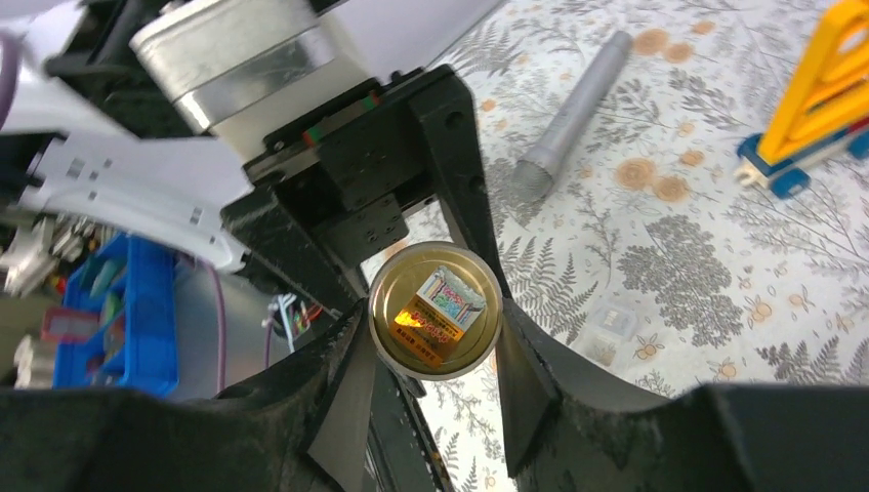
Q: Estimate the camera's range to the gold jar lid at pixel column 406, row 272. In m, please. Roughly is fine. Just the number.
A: 0.13
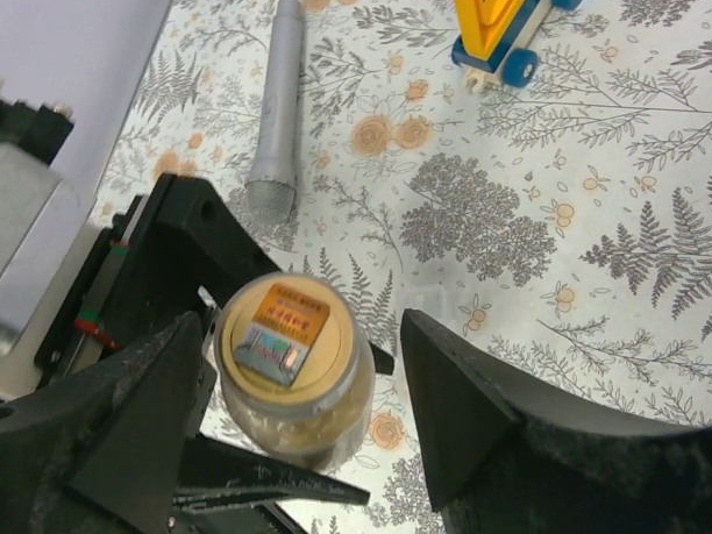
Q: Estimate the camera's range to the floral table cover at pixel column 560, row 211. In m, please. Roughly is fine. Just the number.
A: 0.36
